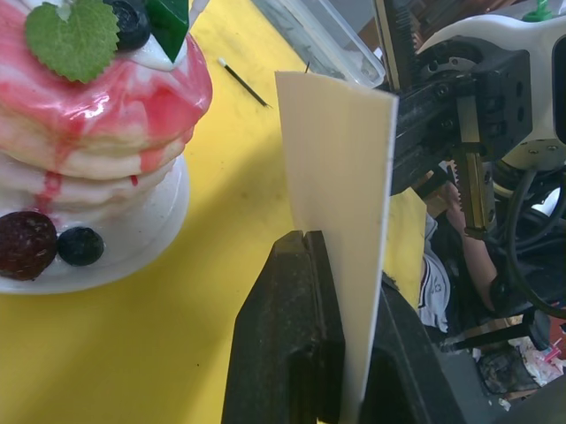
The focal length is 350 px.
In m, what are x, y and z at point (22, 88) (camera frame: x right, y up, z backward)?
(-0.053, 0.025, -0.072)

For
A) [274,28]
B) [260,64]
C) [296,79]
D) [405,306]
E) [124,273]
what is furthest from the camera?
[274,28]

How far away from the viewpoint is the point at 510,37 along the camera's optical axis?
5.03 inches

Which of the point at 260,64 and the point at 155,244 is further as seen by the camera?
the point at 260,64

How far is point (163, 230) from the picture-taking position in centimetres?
13.6

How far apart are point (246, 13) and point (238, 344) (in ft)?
1.243

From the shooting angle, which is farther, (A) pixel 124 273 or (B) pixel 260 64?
(B) pixel 260 64

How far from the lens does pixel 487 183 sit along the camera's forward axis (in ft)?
0.457

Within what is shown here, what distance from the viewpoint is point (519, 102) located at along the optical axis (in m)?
0.122

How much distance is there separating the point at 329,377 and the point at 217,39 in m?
0.282

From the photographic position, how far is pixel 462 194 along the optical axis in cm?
14.7

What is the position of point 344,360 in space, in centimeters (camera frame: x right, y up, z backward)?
(1.0, -2.5, -5.7)

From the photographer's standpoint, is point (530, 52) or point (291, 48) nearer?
point (530, 52)

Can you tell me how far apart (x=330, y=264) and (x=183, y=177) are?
0.107 metres

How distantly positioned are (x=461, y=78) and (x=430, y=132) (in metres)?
0.023

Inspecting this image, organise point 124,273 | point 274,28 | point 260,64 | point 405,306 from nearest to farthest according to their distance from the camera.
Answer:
point 405,306
point 124,273
point 260,64
point 274,28

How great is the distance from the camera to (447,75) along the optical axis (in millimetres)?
134

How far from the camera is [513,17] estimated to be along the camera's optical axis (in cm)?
13.8

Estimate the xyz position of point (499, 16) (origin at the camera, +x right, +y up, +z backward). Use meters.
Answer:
(0.085, 0.074, -0.134)

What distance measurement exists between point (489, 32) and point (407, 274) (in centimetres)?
21.8

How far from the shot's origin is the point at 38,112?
0.246 feet

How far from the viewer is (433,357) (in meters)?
0.056

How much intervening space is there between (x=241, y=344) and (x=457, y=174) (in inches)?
4.74
